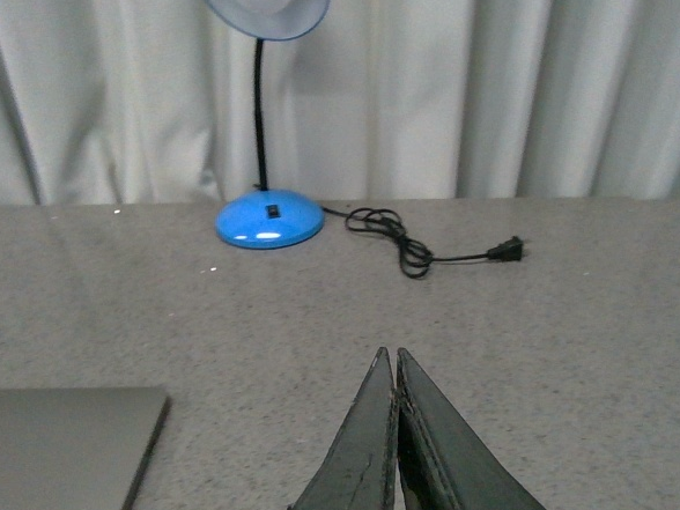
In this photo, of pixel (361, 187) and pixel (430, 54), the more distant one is pixel (361, 187).
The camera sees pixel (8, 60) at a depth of 57.5 centimetres.
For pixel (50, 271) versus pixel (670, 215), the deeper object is pixel (670, 215).
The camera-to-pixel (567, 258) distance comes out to 53.2 centimetres.
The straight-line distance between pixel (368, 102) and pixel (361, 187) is 12.3 centimetres.
